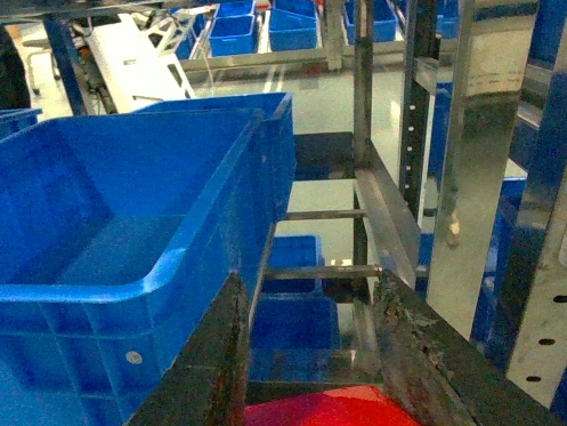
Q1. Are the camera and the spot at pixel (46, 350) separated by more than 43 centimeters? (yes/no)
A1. No

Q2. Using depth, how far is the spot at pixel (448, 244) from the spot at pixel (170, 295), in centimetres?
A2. 18.9

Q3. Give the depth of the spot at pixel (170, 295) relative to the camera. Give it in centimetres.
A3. 26.7

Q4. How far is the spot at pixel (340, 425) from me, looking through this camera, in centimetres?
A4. 7.7

